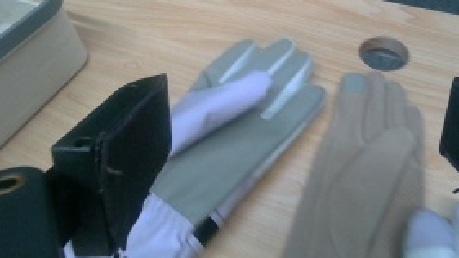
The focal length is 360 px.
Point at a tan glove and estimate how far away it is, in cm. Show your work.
Position in the image: (369, 162)
Edge pixels: (312, 168), (421, 206)
Size in pixels = √((421 - 312)² + (206 - 168)²) = 115 px
Real size ≈ 8.4 cm
Distance = focal length × real size / size in pixels = 360 × 8.4 / 115 = 26.3 cm
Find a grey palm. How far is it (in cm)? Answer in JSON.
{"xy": [252, 121], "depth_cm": 29.2}
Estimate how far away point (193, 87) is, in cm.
34.5
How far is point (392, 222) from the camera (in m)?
0.244
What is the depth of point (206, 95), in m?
0.275
